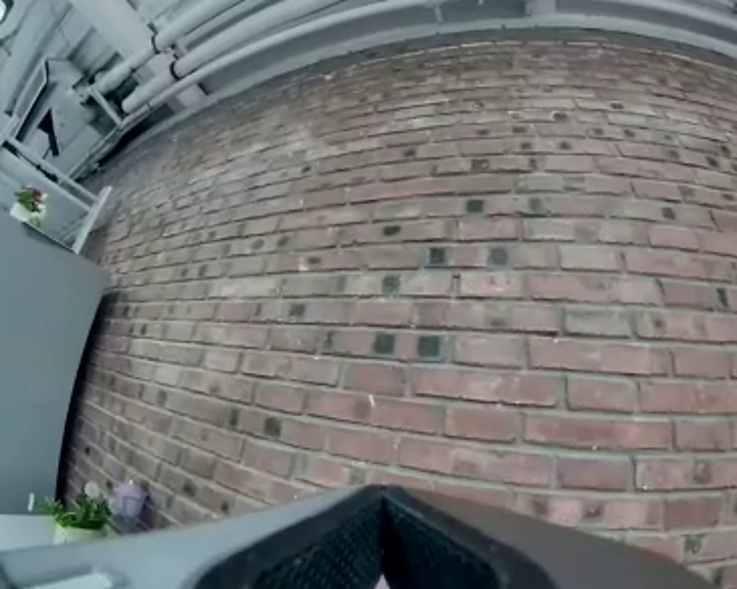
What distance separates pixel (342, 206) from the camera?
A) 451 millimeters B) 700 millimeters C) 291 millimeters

B) 700 millimeters

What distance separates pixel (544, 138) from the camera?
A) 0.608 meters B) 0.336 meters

A) 0.608 meters

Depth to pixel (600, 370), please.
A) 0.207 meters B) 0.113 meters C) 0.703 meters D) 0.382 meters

D) 0.382 meters

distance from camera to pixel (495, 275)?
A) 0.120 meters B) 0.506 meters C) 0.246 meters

B) 0.506 meters

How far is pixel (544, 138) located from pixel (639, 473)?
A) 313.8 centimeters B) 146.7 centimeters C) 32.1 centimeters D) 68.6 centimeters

D) 68.6 centimeters

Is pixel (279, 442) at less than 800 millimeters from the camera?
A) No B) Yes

B) Yes

